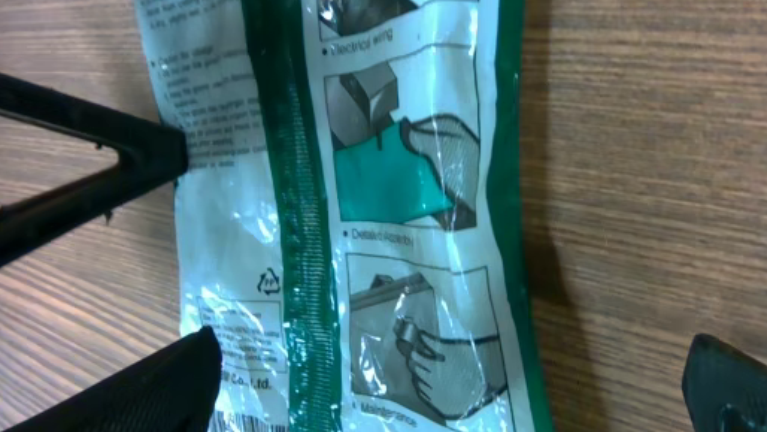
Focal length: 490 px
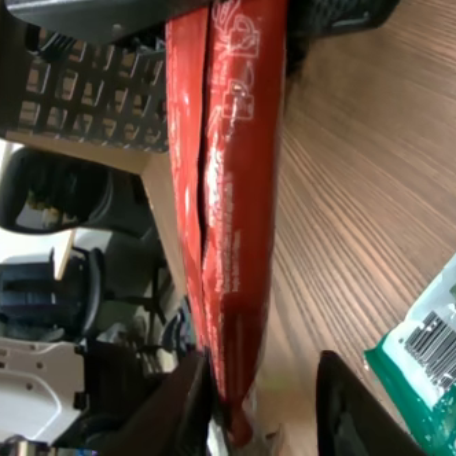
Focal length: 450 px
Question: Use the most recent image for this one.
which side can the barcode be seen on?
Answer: right

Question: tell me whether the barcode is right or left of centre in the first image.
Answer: left

